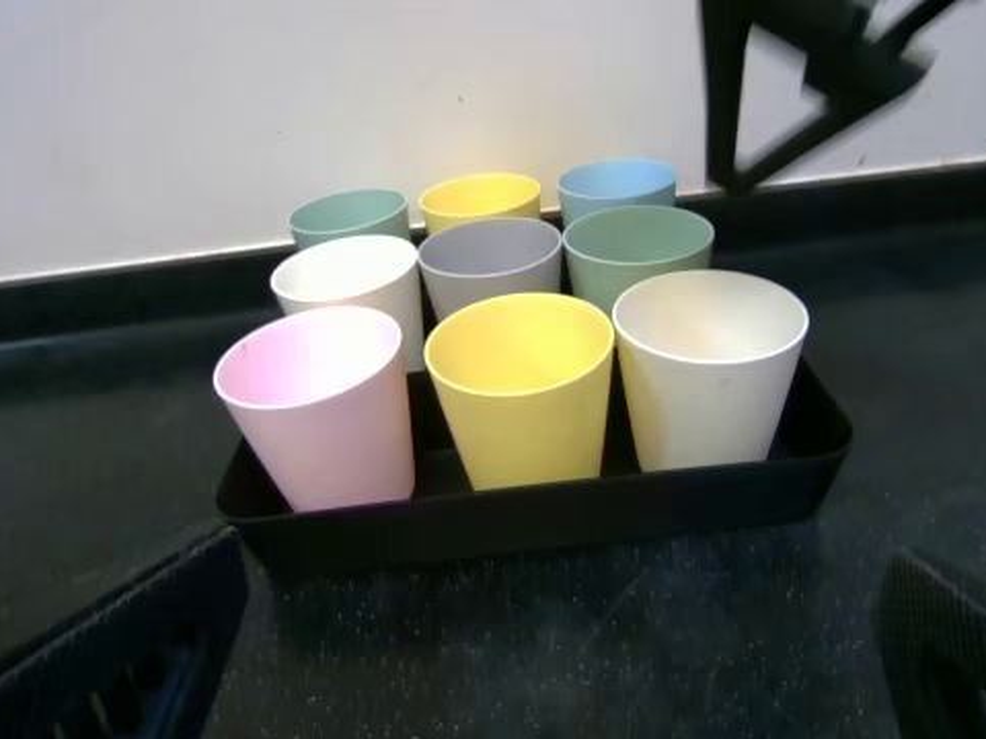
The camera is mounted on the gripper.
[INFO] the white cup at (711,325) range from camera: 0.292 m
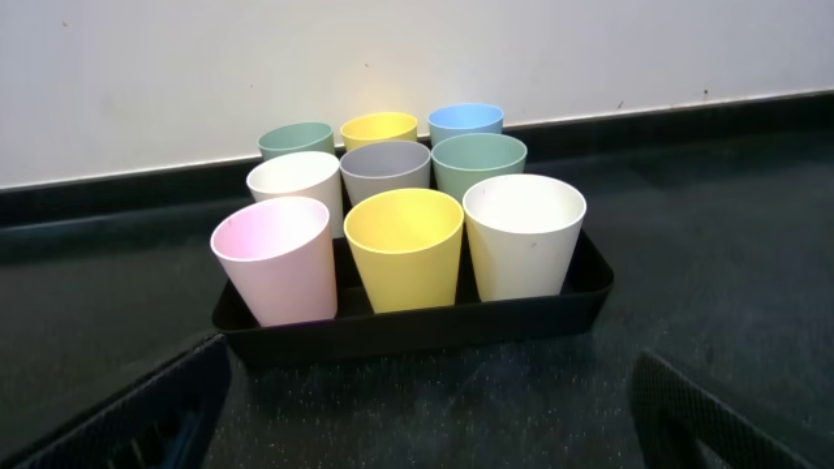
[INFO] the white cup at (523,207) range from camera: 0.294 m
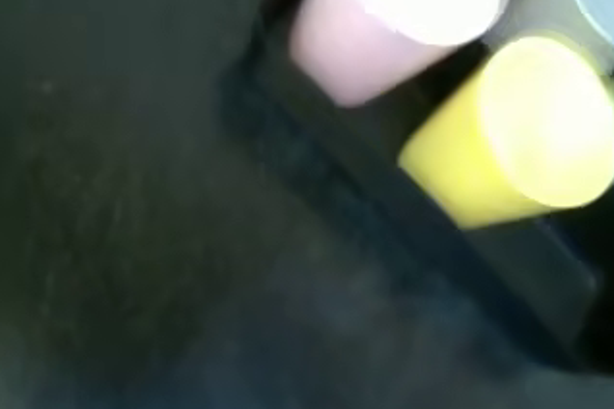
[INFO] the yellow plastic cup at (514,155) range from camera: 0.276 m
